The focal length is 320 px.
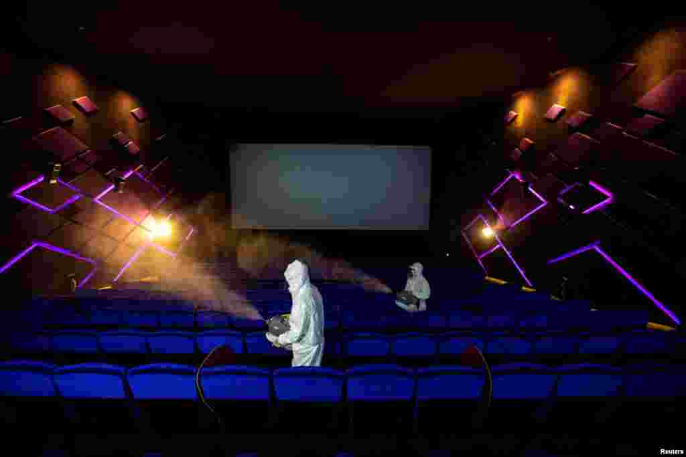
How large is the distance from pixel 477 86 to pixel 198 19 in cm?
562

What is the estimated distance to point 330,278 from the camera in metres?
8.45

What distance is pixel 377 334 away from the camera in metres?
3.60

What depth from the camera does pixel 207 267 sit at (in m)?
8.79

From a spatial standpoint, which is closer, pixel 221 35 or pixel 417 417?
pixel 417 417

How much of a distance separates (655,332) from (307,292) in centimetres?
398

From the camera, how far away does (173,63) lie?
19.2 feet

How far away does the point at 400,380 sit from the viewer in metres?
2.52

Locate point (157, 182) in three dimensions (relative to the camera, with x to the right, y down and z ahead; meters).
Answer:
(-5.00, -1.24, 8.49)

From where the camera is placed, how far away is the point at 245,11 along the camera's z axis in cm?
405

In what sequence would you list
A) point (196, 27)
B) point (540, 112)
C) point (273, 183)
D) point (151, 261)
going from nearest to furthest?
point (196, 27) → point (540, 112) → point (151, 261) → point (273, 183)

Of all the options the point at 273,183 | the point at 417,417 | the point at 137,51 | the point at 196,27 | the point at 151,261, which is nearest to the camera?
the point at 417,417

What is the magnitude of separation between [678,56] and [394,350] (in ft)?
17.9

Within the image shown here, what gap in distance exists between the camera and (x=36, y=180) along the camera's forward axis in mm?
5164

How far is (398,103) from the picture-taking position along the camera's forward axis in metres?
8.12

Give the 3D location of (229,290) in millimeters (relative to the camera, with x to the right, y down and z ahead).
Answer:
(-2377, 1304, 6605)

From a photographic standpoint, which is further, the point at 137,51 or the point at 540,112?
the point at 540,112

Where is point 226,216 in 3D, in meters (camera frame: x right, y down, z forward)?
(-4.06, -0.42, 10.97)

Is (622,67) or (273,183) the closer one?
(622,67)

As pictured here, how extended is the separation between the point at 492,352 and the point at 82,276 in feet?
24.2

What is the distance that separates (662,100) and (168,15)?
22.7 feet

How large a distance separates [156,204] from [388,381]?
8.25 meters

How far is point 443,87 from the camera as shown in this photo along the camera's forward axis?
7004 millimetres
